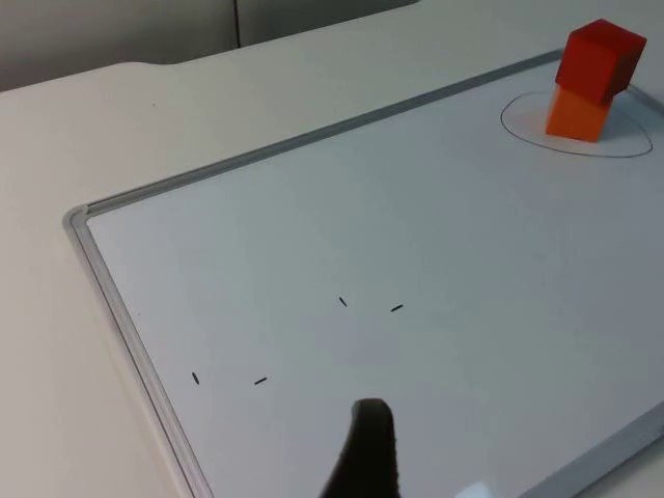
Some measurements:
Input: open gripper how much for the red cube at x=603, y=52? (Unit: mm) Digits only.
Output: 67
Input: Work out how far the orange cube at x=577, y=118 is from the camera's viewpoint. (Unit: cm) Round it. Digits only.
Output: 62
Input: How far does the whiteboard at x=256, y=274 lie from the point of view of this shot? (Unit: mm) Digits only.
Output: 509
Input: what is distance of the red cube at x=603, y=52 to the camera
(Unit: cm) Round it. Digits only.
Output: 56
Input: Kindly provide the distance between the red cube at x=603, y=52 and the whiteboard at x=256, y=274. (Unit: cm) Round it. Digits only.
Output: 36
